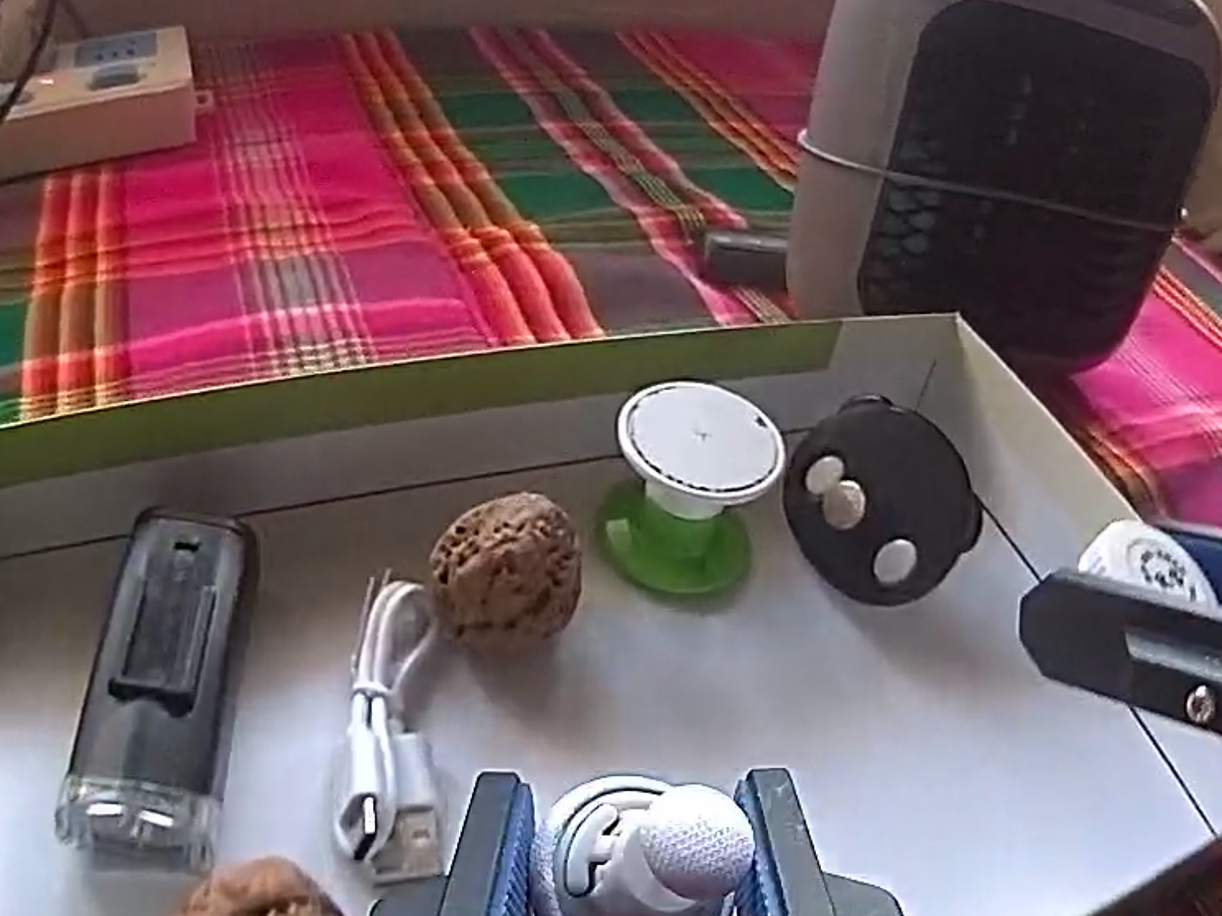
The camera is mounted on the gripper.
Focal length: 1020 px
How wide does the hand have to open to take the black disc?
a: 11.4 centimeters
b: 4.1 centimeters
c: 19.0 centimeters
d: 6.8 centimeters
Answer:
b: 4.1 centimeters
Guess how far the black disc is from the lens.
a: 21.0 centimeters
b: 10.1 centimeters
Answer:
a: 21.0 centimeters
